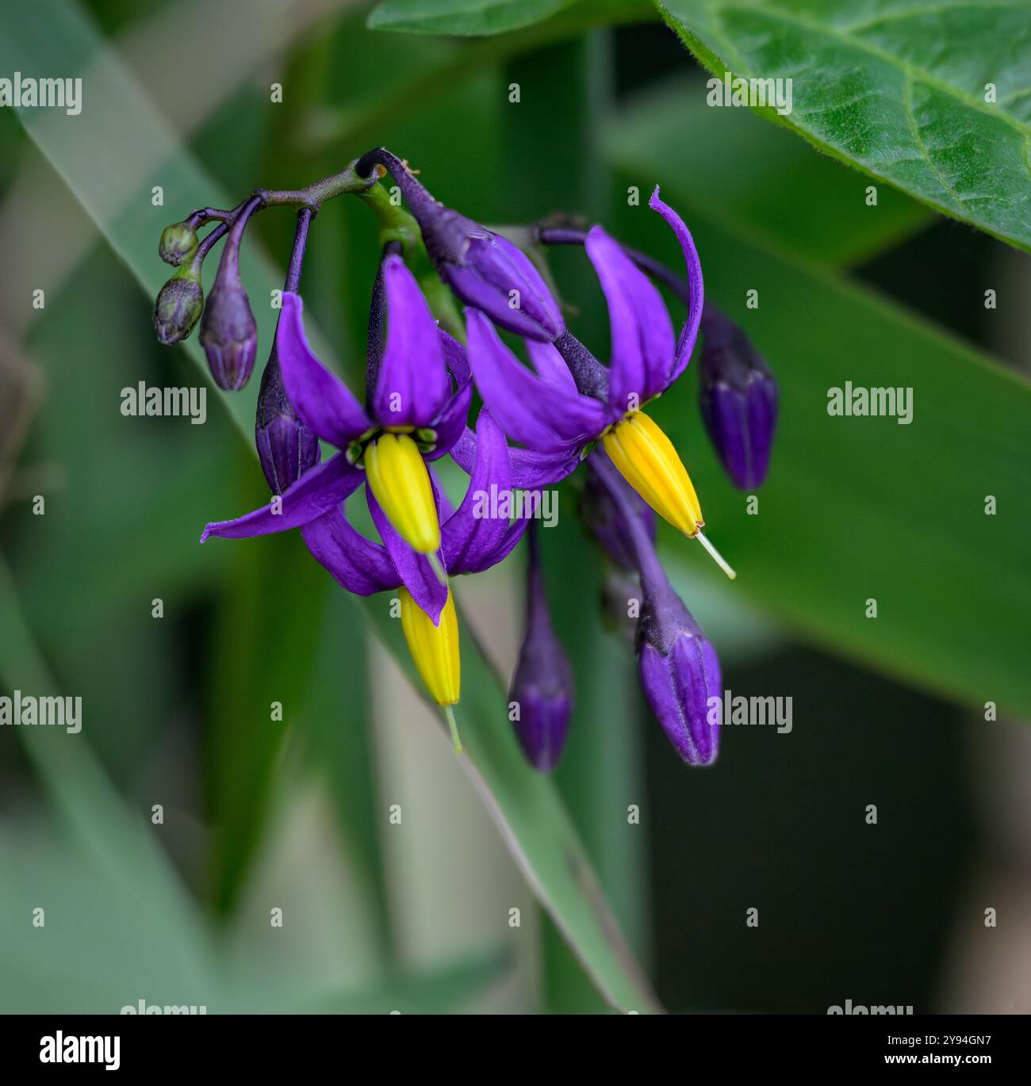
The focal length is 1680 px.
Give me the depth of the flower cluster. (in inches) 2.8
Give me the depth of the yellow anther cone located at column 435, row 653. (in inches) 3.1
Give me the depth of the purple flower located at column 596, row 390. (in inches) 3.1
